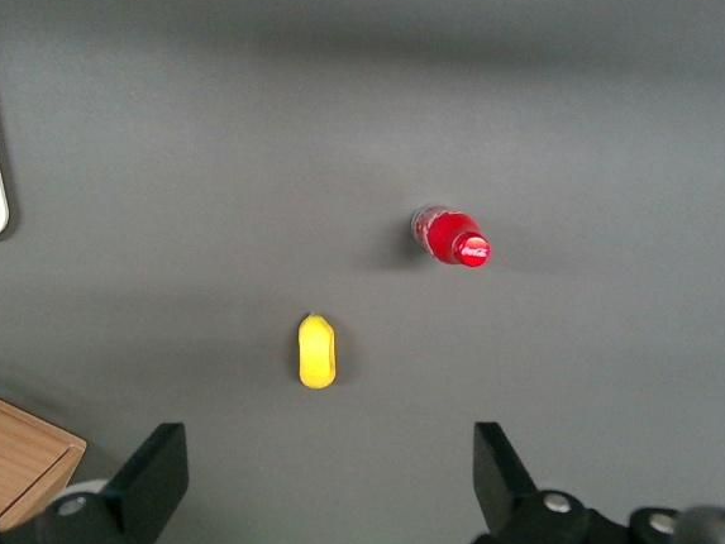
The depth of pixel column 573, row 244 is 0.61m.
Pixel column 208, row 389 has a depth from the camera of 0.63m.
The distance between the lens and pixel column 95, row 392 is 0.62m.
